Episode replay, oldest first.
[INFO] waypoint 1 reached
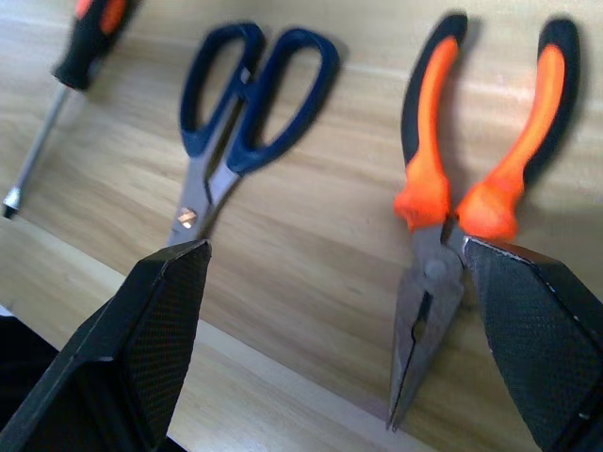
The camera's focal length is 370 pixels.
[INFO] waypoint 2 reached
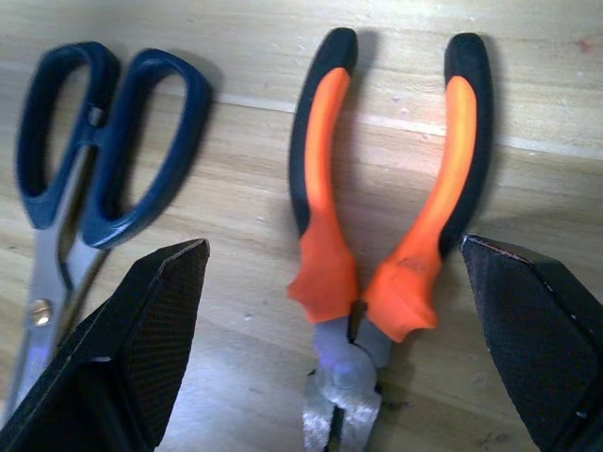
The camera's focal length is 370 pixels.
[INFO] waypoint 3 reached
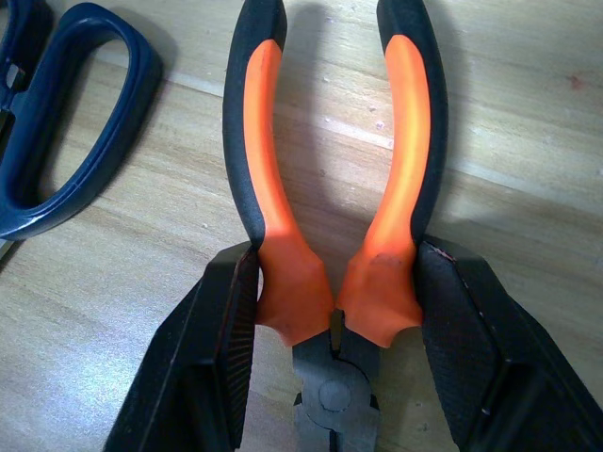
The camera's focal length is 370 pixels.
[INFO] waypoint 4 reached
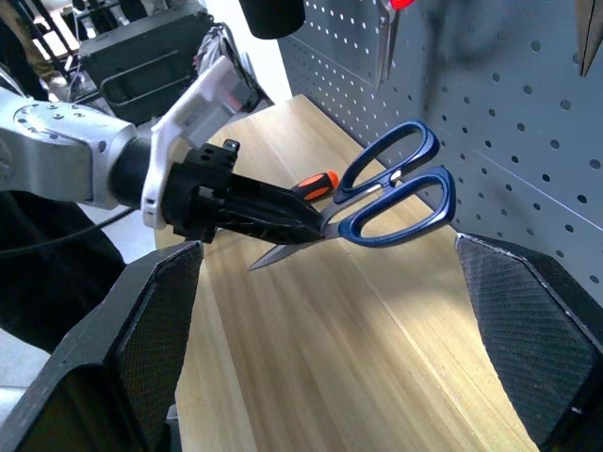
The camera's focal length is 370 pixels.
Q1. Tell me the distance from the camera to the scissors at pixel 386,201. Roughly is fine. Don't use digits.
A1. Nine inches.

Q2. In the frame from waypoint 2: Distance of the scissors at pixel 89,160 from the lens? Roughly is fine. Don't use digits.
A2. Six inches.

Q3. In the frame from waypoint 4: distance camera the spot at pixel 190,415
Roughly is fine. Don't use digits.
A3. Twelve inches.

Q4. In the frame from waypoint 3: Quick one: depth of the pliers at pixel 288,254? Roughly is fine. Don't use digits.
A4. Four inches.

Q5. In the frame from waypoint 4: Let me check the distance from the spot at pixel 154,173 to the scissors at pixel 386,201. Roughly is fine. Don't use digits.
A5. Six inches.

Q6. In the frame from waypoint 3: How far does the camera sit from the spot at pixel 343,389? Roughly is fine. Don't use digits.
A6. Four inches.

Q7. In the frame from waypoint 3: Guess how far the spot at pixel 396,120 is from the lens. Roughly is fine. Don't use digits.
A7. Four inches.

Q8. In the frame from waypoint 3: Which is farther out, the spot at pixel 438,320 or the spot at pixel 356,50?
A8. The spot at pixel 356,50.

